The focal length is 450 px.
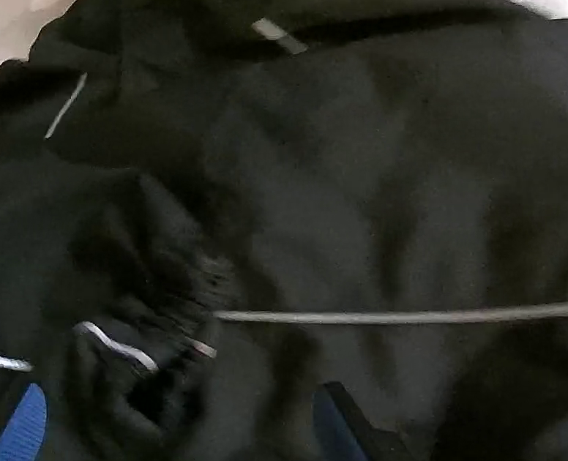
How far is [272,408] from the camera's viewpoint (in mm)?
170

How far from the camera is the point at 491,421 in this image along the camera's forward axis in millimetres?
148

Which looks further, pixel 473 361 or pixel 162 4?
pixel 162 4

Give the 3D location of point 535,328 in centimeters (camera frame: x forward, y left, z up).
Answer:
(15.6, -10.2, -3.5)

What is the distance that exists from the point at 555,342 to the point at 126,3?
0.978 feet

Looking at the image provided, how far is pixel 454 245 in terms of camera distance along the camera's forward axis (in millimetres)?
176

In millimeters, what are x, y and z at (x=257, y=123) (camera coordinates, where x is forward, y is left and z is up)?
(210, 11, 51)

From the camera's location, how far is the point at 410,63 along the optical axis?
0.679ft

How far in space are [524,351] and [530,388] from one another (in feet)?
0.047

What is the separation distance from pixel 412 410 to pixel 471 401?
0.024 m

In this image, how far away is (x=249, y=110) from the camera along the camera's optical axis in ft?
0.699

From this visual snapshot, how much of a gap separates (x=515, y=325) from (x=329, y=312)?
0.255 feet

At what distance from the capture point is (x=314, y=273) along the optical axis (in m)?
0.185

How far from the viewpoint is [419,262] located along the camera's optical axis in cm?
17.7

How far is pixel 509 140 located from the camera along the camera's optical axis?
186mm

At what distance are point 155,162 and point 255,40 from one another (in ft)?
0.283

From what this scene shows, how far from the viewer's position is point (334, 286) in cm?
18.2

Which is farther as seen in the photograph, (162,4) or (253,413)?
(162,4)

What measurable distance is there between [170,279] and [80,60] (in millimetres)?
166

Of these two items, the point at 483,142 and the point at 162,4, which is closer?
the point at 483,142

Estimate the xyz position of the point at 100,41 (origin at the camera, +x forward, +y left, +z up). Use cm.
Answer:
(25.3, 11.1, 12.4)
